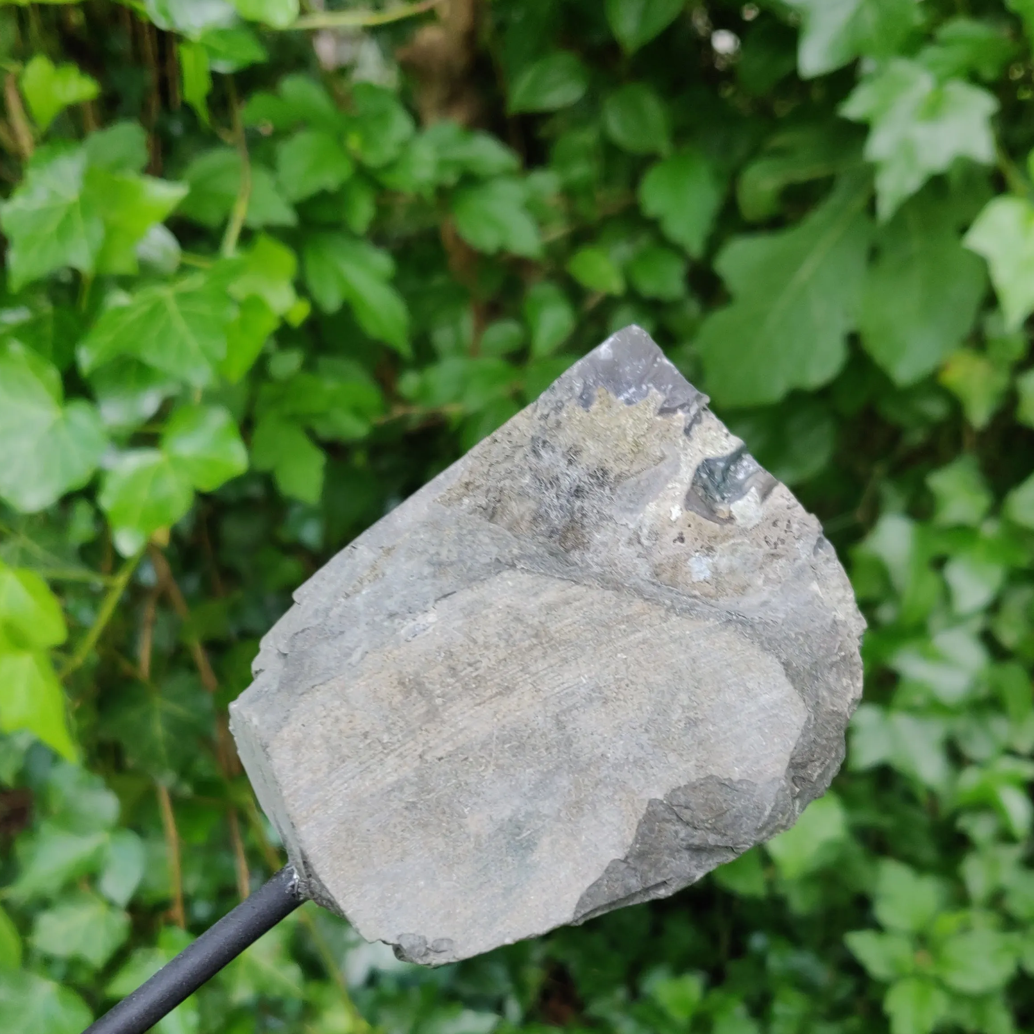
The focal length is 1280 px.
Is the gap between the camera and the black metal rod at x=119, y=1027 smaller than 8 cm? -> no
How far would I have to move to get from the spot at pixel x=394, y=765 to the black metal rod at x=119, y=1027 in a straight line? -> 4.9 cm
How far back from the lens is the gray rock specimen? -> 18.4 cm
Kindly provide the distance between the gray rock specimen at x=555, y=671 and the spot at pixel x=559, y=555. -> 2.1 cm
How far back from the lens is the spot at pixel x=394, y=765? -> 17.9 cm
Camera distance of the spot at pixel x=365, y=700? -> 18.1 cm
